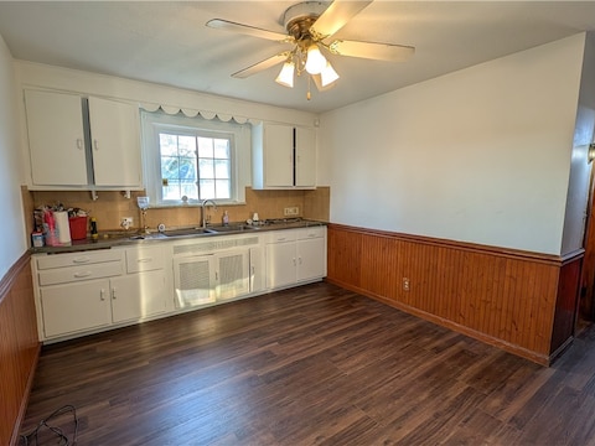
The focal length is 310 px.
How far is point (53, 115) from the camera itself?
262 centimetres

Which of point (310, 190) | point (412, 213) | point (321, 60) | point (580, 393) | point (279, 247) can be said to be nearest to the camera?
point (321, 60)

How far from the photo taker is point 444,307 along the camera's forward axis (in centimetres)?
310

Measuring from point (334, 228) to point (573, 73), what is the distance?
2.77 meters

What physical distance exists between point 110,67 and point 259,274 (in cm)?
260

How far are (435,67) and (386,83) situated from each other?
51cm

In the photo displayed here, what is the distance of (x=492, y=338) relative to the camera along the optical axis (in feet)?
9.05

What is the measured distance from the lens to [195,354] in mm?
2500

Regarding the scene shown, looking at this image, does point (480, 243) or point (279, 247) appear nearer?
point (480, 243)

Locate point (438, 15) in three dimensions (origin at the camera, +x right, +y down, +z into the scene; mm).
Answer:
(849, -1258, 1897)

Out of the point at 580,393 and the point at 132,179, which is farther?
the point at 132,179

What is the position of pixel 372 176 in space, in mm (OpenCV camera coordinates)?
(891, -555, 3716)

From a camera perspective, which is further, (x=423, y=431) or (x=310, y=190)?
(x=310, y=190)

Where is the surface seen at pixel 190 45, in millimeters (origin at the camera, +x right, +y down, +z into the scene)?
(-792, -1309, 2242)

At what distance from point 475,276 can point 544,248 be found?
1.93 feet

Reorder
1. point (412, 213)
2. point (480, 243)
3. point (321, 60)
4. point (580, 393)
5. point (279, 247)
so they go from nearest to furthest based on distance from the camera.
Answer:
point (321, 60)
point (580, 393)
point (480, 243)
point (412, 213)
point (279, 247)

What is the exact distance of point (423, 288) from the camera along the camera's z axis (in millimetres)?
3272

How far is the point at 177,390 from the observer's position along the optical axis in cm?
206

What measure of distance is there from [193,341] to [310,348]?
1035 millimetres

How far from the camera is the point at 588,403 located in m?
2.04

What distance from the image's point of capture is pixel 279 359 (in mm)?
2457

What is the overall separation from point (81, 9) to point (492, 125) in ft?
10.1

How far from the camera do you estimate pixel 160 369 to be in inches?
90.0
